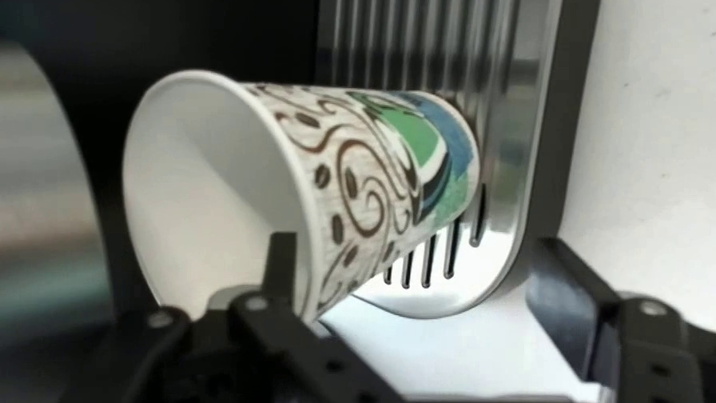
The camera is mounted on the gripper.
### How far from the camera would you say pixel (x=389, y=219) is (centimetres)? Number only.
18

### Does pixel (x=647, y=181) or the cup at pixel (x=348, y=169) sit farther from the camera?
pixel (x=647, y=181)

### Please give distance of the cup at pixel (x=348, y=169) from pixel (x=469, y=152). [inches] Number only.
3

